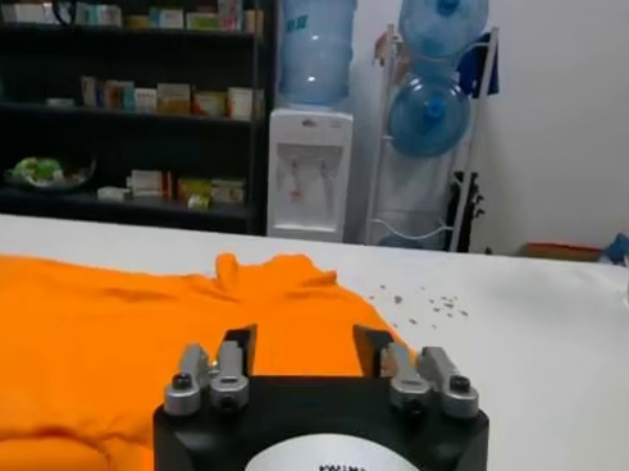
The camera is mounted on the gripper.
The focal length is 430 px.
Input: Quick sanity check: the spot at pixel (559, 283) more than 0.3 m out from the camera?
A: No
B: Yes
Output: B
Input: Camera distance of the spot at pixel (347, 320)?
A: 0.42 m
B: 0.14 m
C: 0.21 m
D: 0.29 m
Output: A
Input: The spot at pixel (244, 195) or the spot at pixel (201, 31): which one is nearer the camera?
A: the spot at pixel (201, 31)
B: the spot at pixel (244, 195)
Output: A
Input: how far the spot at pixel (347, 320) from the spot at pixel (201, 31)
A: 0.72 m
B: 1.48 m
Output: B
